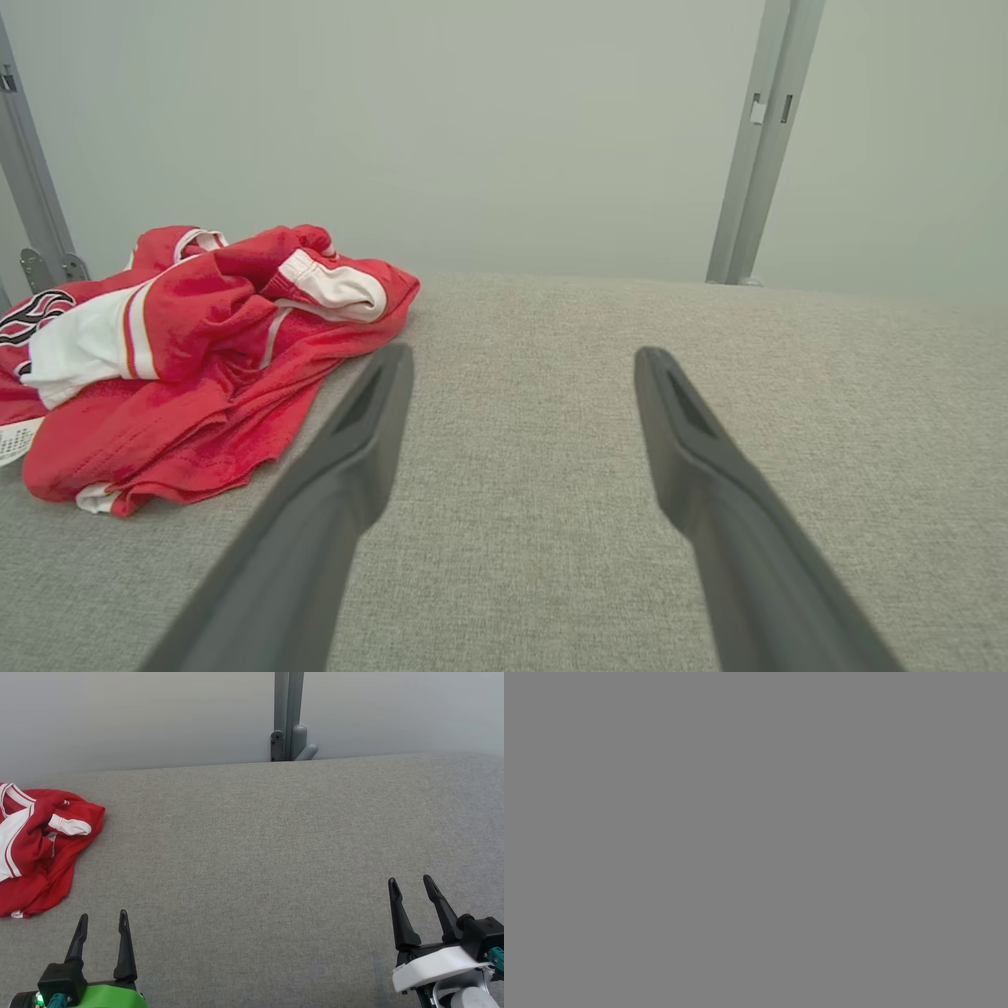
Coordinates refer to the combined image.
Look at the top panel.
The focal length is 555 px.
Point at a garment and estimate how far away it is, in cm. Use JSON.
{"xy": [177, 396], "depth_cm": 26.4}
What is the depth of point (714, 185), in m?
0.764
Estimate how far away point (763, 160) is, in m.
0.752
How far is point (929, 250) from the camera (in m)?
0.802
